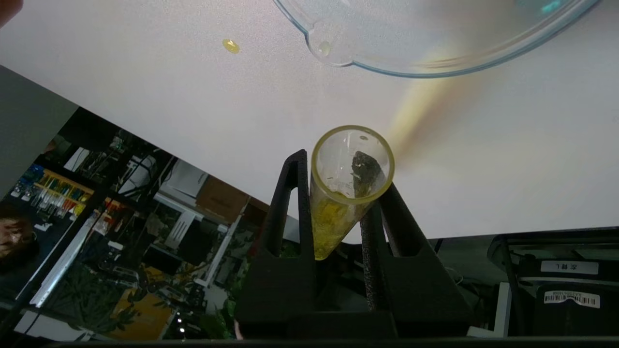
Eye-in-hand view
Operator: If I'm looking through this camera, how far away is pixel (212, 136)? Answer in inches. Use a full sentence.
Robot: The camera is separated from pixel (212, 136) by 12.8 in.
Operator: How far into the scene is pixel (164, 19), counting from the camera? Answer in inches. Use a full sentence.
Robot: The scene depth at pixel (164, 19) is 7.7 in.
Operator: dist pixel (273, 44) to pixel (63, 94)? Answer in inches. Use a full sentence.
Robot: A straight line from pixel (273, 44) to pixel (63, 94) would be 14.5 in long.
